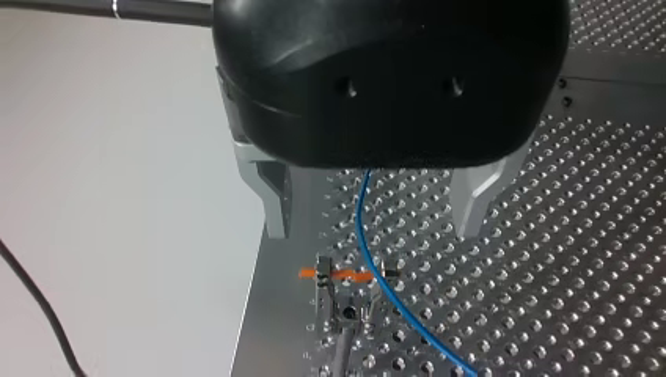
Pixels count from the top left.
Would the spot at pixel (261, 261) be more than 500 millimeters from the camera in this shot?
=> No.
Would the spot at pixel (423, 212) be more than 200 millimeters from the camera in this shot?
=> Yes.
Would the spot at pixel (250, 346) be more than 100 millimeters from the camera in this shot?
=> Yes.
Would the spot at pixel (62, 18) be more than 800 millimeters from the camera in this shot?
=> No.
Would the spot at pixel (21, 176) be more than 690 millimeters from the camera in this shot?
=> No.
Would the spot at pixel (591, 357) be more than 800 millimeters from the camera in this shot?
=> No.
